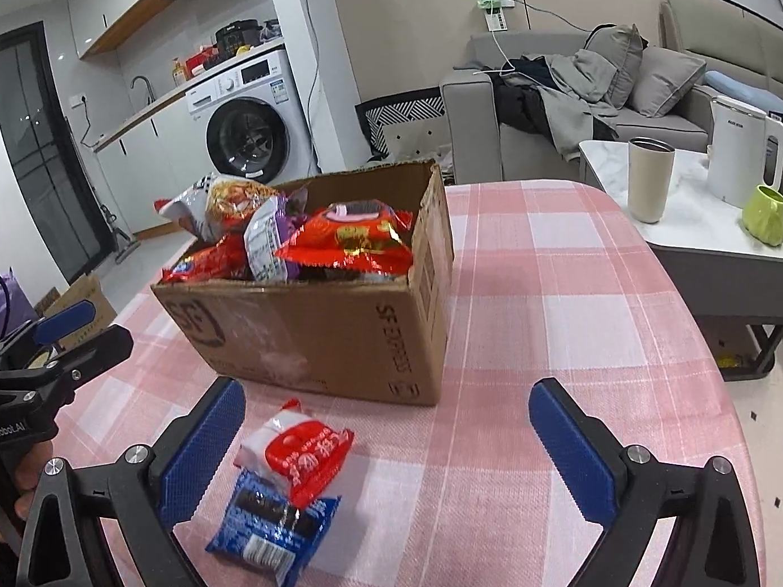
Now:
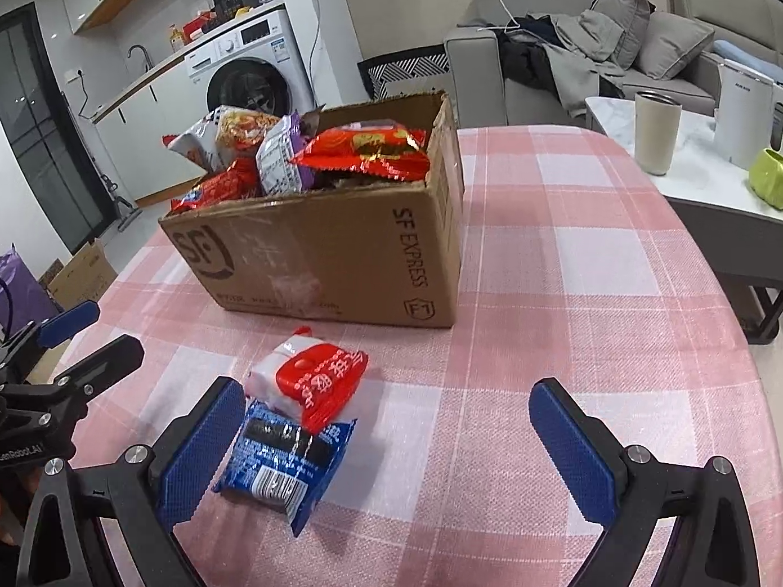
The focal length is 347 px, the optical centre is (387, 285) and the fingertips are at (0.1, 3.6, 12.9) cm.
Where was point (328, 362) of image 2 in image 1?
[314, 441]
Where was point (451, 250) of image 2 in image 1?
[435, 335]
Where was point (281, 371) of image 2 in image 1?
[270, 448]
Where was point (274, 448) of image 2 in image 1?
[264, 519]
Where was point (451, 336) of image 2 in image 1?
[435, 414]
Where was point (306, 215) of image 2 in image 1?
[292, 304]
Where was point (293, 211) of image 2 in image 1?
[280, 299]
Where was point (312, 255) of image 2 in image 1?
[299, 337]
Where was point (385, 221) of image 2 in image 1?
[369, 315]
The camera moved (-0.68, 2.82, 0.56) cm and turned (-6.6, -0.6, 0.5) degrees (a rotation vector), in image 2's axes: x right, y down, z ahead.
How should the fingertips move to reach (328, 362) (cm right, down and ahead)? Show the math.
Same point in image 1: (314, 441)
Lens distortion: too large to triangulate
Depth ≈ 20.3 cm
Right of the camera ≈ -3.6 cm
Down from the camera ≈ 4.6 cm
Offset = (right, down, depth) − fingertips = (-3.6, 4.6, 20.3) − (0.1, 3.6, 12.9) = (-3.7, 1.0, 7.4) cm
If I closed now, would that point be between the fingertips? no
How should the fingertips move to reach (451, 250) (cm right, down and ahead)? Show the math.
Same point in image 1: (435, 335)
Lens distortion: small
Corrected for the turn = (435, 335) rotated by (6.6, 0.6, -0.5) degrees = (438, 294)
Disparity in y = 294 − 250 = 44 px
Pixels from centre = 294 − 285 = 9 px
Depth = (focal length × move down − pixels from centre × move ahead) / disparity = (347 × 2.82 − 9 × 0.56) / 44 = (978.54 − 5.04) / 44 = 973.5 / 44 = 22.1 cm
Right of the camera = (x − centre x) × depth / focal length = (451 − 387) × 22.1 / 347 = 4.1 cm
Down from the camera = (y − centre y) × depth / focal length = (250 − 285) × 22.1 / 347 = -2.2 cm
Offset = (right, down, depth) − fingertips = (4.1, -2.2, 22.1) − (0.1, 3.6, 12.9) = (4.0, -5.8, 9.2) cm
If I closed now, would that point be between the fingertips? no
